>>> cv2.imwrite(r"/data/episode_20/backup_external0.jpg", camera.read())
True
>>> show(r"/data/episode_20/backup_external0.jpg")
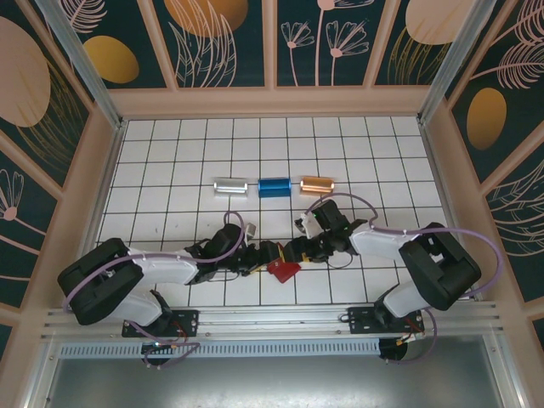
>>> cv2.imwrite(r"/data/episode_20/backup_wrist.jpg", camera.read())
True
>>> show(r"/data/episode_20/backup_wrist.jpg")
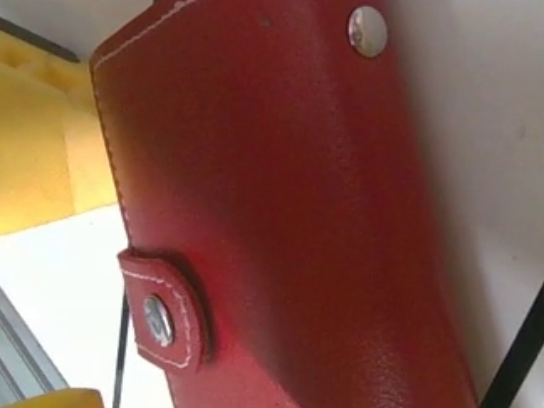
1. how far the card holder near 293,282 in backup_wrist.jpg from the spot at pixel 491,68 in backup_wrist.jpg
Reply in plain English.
Measured point to point, the card holder near 293,282 in backup_wrist.jpg and the spot at pixel 491,68 in backup_wrist.jpg are 1.6 in apart.
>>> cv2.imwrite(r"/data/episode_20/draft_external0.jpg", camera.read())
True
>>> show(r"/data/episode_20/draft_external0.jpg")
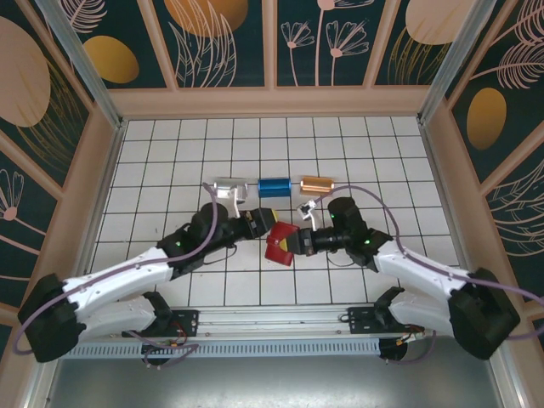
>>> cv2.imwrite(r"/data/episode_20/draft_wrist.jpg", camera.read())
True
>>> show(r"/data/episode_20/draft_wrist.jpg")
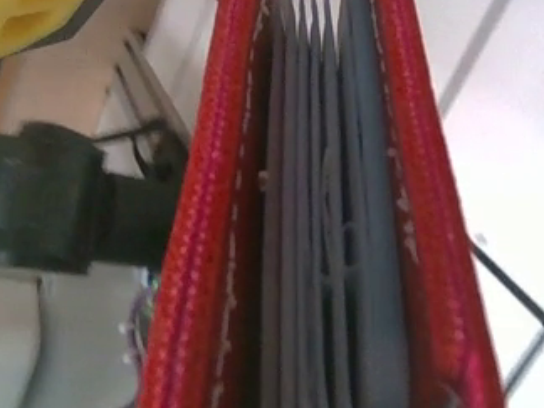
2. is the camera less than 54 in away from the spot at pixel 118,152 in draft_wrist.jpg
Yes.
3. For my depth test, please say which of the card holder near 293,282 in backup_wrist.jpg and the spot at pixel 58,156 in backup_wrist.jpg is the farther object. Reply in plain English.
Between the card holder near 293,282 in backup_wrist.jpg and the spot at pixel 58,156 in backup_wrist.jpg, the greater distance from the camera belongs to the spot at pixel 58,156 in backup_wrist.jpg.
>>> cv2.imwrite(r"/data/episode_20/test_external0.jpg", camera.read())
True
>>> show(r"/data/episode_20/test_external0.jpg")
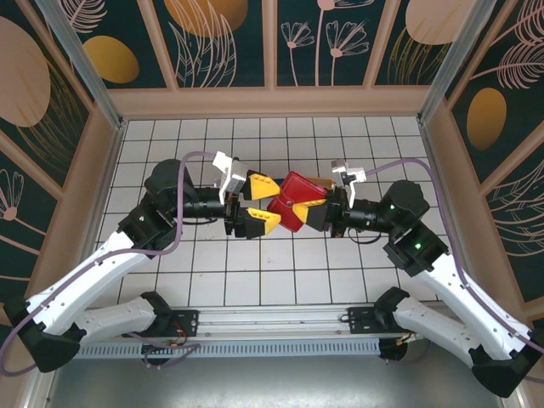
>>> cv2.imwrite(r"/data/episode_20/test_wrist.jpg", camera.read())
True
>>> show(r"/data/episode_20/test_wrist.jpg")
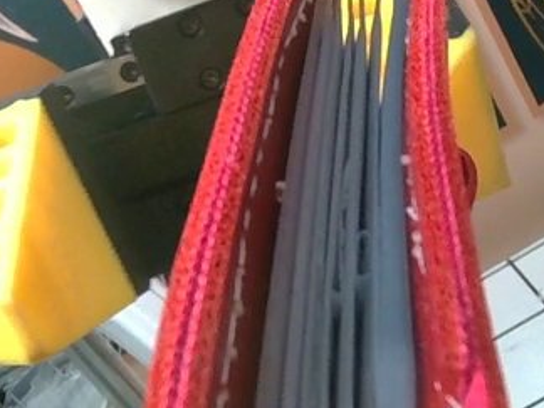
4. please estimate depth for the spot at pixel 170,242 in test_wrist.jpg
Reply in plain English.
Measured from the camera, the spot at pixel 170,242 in test_wrist.jpg is 7.6 in away.
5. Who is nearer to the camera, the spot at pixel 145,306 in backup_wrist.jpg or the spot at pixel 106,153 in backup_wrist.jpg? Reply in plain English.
Between the spot at pixel 106,153 in backup_wrist.jpg and the spot at pixel 145,306 in backup_wrist.jpg, the nearer to the camera turns out to be the spot at pixel 145,306 in backup_wrist.jpg.
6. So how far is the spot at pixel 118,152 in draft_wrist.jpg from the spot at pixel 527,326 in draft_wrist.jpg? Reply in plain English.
The 3D distance between the spot at pixel 118,152 in draft_wrist.jpg and the spot at pixel 527,326 in draft_wrist.jpg comes to 18.4 in.
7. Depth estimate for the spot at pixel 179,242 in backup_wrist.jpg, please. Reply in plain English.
The distance from the camera to the spot at pixel 179,242 in backup_wrist.jpg comes out to 4.6 in.
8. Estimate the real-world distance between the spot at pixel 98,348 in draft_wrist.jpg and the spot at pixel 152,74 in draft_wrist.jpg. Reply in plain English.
A string stretched from the spot at pixel 98,348 in draft_wrist.jpg to the spot at pixel 152,74 in draft_wrist.jpg would measure 10.1 in.
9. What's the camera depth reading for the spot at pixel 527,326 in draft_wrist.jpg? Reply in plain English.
The range from the camera to the spot at pixel 527,326 in draft_wrist.jpg is 9.1 in.
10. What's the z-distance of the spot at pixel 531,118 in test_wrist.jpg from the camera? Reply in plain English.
Relative to the camera, the spot at pixel 531,118 in test_wrist.jpg sits at a depth of 30.5 in.
